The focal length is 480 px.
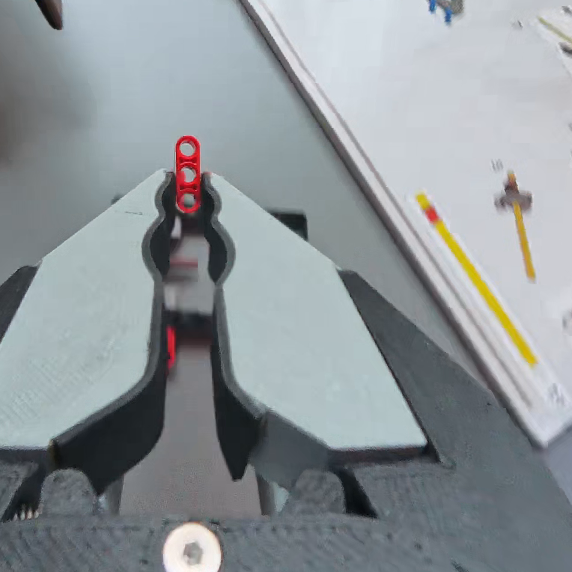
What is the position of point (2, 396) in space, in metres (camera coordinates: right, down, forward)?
(-0.041, 0.016, 0.066)

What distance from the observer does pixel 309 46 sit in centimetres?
24.1

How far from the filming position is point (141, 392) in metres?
0.071

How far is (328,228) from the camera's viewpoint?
234 millimetres

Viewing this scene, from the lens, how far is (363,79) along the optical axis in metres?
0.246

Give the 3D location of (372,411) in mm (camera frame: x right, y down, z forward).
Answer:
(11, 17, 76)

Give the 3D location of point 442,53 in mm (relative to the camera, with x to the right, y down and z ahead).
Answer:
(78, -123, 260)

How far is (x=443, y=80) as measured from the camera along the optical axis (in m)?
0.258

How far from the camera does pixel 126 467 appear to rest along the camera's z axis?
0.075 metres

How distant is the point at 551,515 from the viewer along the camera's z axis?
69 millimetres

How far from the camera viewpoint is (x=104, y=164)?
0.686ft

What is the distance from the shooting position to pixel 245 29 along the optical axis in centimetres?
24.1
